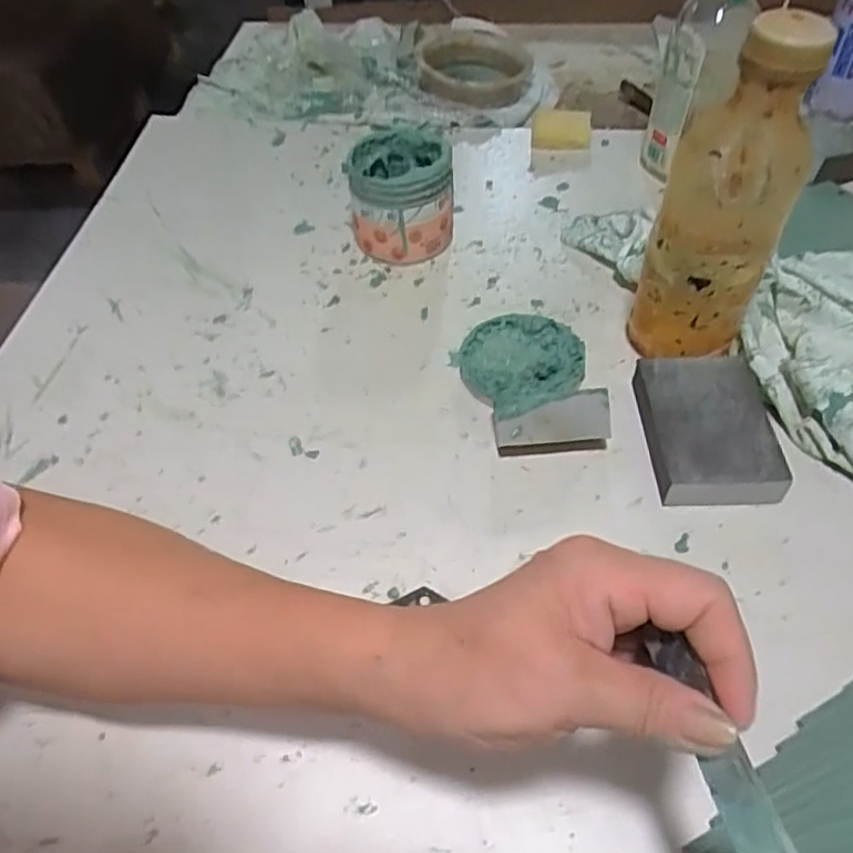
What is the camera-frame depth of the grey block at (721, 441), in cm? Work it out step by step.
Opposite edges: (637, 361), (781, 500)
True size parallel to the image plane ~ 12.3 cm
Size in pixels = sqrt((781 - 637)**2 + (500 - 361)**2) = 200 px
Focal length ~ 690 px
Depth = focal length * true size / size in pixels = 690 * 12.3 / 200 = 42.4 cm
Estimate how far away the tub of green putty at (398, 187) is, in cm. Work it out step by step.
Opposite edges: (398, 126), (398, 266)
True size parallel to the image plane ~ 11.2 cm
Size in pixels = 266 - 126 = 140 px
Depth = focal length * true size / size in pixels = 690 * 11.2 / 140 = 55.2 cm
